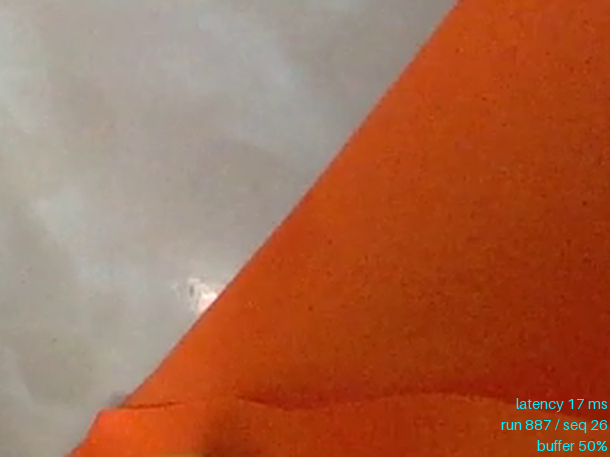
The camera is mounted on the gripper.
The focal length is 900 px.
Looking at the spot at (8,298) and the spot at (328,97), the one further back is the spot at (8,298).
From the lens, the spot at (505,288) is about 7.4 cm away.
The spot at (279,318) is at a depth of 8.6 cm.
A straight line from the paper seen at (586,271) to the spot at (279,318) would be 2.8 cm long.
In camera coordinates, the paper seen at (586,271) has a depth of 7.1 cm.
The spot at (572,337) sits 7.2 cm from the camera.
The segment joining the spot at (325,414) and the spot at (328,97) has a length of 2.9 cm.
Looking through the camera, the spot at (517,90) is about 7.1 cm away.
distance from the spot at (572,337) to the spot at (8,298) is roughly 6.4 cm
